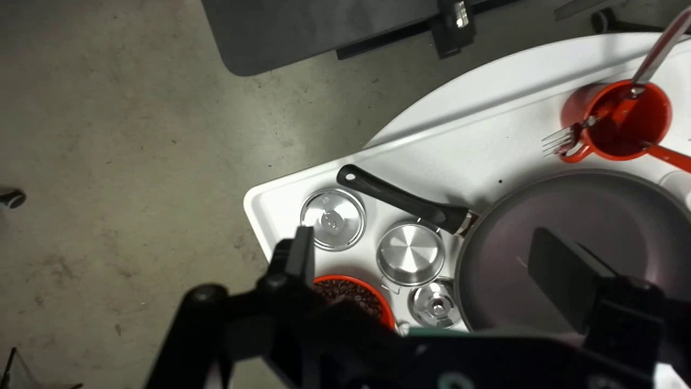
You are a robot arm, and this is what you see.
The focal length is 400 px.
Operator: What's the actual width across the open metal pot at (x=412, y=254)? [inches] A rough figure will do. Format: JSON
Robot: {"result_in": 4}
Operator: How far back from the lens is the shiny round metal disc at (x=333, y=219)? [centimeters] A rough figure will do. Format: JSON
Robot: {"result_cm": 58}
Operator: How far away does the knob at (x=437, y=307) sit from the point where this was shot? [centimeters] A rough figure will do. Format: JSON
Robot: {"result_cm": 61}
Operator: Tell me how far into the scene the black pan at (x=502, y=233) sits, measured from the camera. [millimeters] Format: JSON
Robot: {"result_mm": 576}
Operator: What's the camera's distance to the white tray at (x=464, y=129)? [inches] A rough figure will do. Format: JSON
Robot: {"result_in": 22}
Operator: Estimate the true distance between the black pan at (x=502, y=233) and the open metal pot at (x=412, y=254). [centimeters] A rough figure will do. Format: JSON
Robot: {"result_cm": 13}
